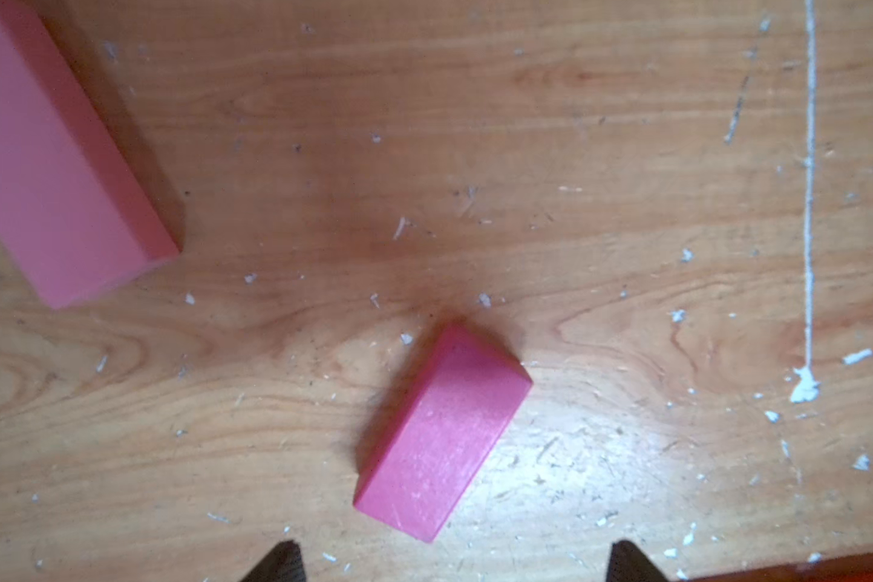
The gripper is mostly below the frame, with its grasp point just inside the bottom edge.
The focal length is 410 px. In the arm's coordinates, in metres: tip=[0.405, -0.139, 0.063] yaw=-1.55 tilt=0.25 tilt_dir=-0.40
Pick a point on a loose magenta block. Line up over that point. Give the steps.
Loose magenta block: at (441, 432)
Where the gripper would land: (443, 482)
Offset right in the picture: about 0.000 m
Offset up in the picture: about 0.015 m
Picture right, in the arm's axes = (cos(yaw), sin(yaw)) = (cos(-1.55), sin(-1.55)) = (0.021, -1.000)
Picture up, in the arm's axes = (-sin(yaw), cos(yaw)) = (1.000, 0.021)
Move = offset right * picture right + offset up * picture up = 0.000 * (0.021, -1.000) + 0.015 * (1.000, 0.021) = (0.015, 0.000) m
Goal = tip + move = (0.405, -0.139) + (0.015, 0.000) = (0.420, -0.139) m
Distance to move = sqrt(0.015^2 + 0.000^2) = 0.015 m
Lined up already (within 0.02 m)? 0.015 < 0.02, so yes
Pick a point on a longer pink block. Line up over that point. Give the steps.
Longer pink block: at (24, 144)
Where the gripper would land: (443, 482)
Offset right in the picture: about -0.096 m
Offset up in the picture: about 0.088 m
Picture right, in the arm's axes = (cos(yaw), sin(yaw)) = (cos(-1.55), sin(-1.55)) = (0.021, -1.000)
Picture up, in the arm's axes = (-sin(yaw), cos(yaw)) = (1.000, 0.021)
Move = offset right * picture right + offset up * picture up = -0.096 * (0.021, -1.000) + 0.088 * (1.000, 0.021) = (0.086, 0.098) m
Goal = tip + move = (0.405, -0.139) + (0.086, 0.098) = (0.491, -0.041) m
Distance to move = sqrt(0.086^2 + 0.098^2) = 0.130 m
Lined up already (within 0.02 m)? 0.130 >= 0.02, so no
